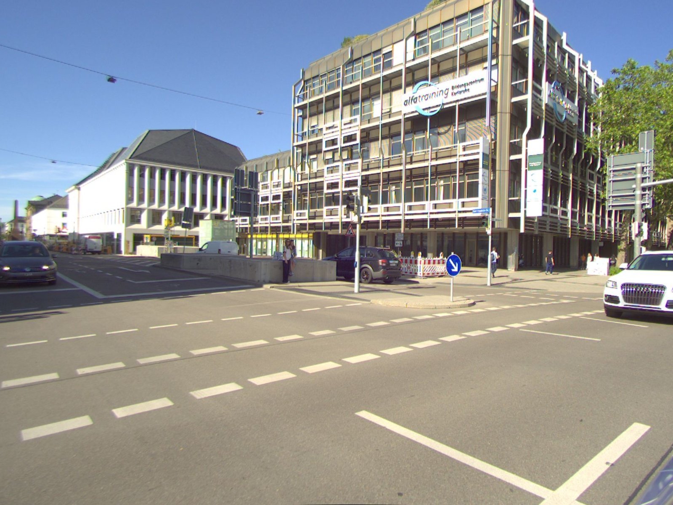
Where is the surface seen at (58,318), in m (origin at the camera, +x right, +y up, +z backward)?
(-5.85, -1.33, -9.03)

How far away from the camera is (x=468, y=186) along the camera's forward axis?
36.3 m

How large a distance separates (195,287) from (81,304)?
4036 mm

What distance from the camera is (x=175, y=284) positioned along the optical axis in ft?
51.8

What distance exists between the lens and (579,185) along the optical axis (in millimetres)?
37004

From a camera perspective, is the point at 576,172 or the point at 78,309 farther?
the point at 576,172

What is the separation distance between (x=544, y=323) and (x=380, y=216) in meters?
28.0

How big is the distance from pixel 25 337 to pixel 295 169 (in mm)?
39190

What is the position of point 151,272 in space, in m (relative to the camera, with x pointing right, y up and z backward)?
(-9.13, -0.96, -21.01)

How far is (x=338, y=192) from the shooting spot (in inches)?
1753

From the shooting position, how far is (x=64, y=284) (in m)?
16.1

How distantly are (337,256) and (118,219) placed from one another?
53235 mm

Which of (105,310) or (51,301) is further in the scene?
(51,301)

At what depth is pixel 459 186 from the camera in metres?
30.6

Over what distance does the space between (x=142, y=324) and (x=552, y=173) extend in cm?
3244

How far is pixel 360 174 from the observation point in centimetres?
3791

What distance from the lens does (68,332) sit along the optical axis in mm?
7555

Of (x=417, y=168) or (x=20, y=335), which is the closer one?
(x=20, y=335)

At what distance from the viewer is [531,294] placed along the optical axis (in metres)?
15.1

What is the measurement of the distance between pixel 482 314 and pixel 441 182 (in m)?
25.1

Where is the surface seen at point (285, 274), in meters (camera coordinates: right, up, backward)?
(-1.97, -0.81, -16.23)

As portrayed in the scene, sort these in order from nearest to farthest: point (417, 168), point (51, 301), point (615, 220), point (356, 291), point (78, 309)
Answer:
1. point (78, 309)
2. point (51, 301)
3. point (356, 291)
4. point (417, 168)
5. point (615, 220)

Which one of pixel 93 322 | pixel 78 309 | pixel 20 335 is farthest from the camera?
pixel 78 309
